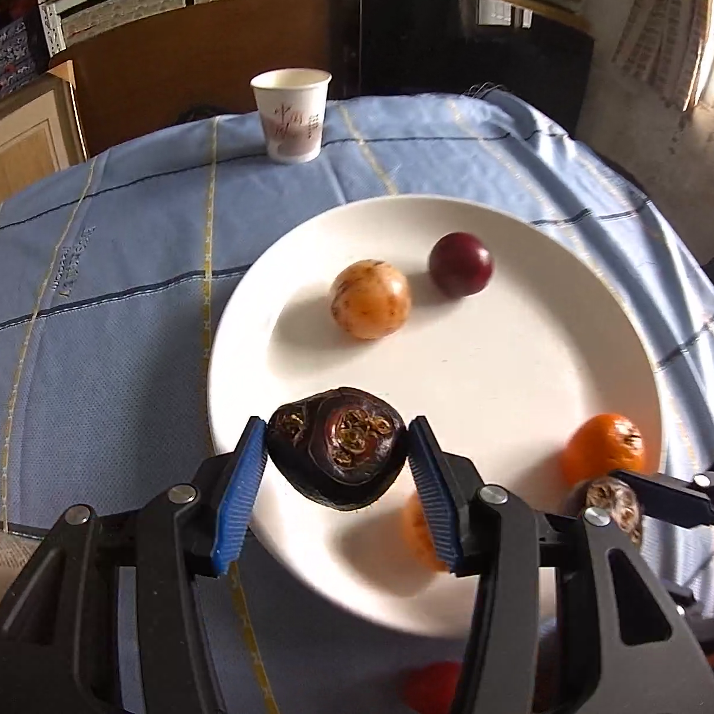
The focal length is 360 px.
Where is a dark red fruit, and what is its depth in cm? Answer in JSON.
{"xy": [461, 265], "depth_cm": 19.8}
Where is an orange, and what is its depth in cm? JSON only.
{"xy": [602, 449], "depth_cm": 12.9}
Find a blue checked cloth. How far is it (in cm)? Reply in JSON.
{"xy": [77, 331], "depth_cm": 20.8}
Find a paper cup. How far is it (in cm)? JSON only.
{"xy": [290, 116], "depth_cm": 27.6}
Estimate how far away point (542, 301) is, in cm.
22.1
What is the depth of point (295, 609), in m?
0.13
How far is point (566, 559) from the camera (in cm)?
6.1
